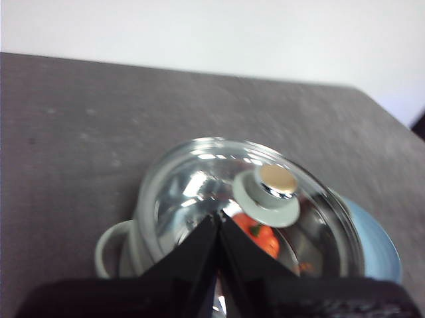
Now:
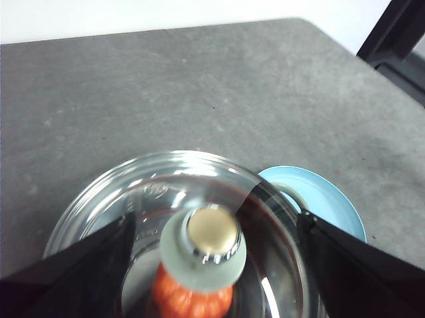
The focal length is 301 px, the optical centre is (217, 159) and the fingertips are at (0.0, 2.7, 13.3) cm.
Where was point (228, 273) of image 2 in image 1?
[283, 216]
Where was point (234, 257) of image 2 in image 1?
[289, 206]
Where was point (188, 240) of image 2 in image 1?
[260, 180]
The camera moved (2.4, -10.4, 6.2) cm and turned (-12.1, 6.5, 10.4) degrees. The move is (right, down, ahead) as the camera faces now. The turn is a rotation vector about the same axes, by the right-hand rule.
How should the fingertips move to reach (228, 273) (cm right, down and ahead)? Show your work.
Match in image 1: (283, 216)
Lens distortion: small
Without the rotation = (283, 216) rotated by (12.1, -6.5, -10.4) degrees = (251, 142)
Shift in y = 142 - 273 = -131 px
Pixels from centre = 142 - 159 = -17 px
Depth = (focal length * move down - pixels from centre * move ahead) / shift = (301 * (-10.4) - (-17) * 6.2) / (-131) = (-3130.4 - (-105.4)) / (-131) = -3025 / (-131) = 23.1 cm
Right of the camera = (x - centre x) * depth / focal length = (228 - 217) * 23.1 / 301 = 0.8 cm
Down from the camera = (y - centre y) * depth / focal length = (273 - 159) * 23.1 / 301 = 8.7 cm
Offset = (right, down, depth) - fingertips = (0.8, 8.7, 23.1) - (0.0, 2.7, 13.3) = (0.8, 6.0, 9.8) cm
Would the fingertips close on that exact spot? no
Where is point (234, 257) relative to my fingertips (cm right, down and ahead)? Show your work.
Match in image 1: (289, 206)
Lens distortion: small
Without the rotation = (289, 206) rotated by (12.1, -6.5, -10.4) degrees = (255, 132)
Shift in y = 132 - 257 = -125 px
Pixels from centre = 132 - 159 = -27 px
Depth = (focal length * move down - pixels from centre * move ahead) / shift = (301 * (-10.4) - (-27) * 6.2) / (-125) = (-3130.4 - (-167.4)) / (-125) = -2963 / (-125) = 23.7 cm
Right of the camera = (x - centre x) * depth / focal length = (234 - 217) * 23.7 / 301 = 1.3 cm
Down from the camera = (y - centre y) * depth / focal length = (257 - 159) * 23.7 / 301 = 7.7 cm
Offset = (right, down, depth) - fingertips = (1.3, 7.7, 23.7) - (0.0, 2.7, 13.3) = (1.3, 5.0, 10.4) cm
Would the fingertips close on that exact spot? no
